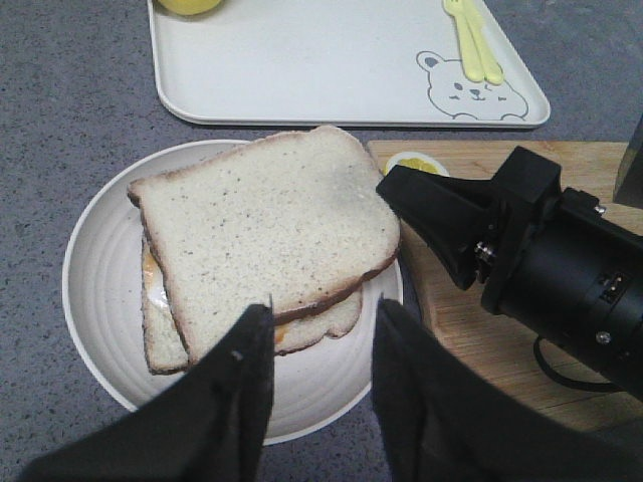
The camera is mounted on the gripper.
> Which is farther away in this picture, pixel <145, 410> or pixel <223, 271>?
pixel <223, 271>
> Estimate depth: pixel <446, 53>. Report lengths in centimetres.
52.2cm
> Estimate depth: pixel <528, 18>. Report lengths in centimetres.
62.9cm
> How much distance separates the camera from pixel <60, 327>? Report lengths in centimetres.
27.4cm
> what is distance of pixel <392, 250> to the camera
Report lengths in centimetres.
30.2cm
> Compute the depth of pixel <145, 421> in camera coordinates. Report lengths in centimetres.
6.5cm
> What is the distance between pixel <392, 250> and pixel <145, 421>, measured point to point? Report lengths in centimetres.
24.6cm
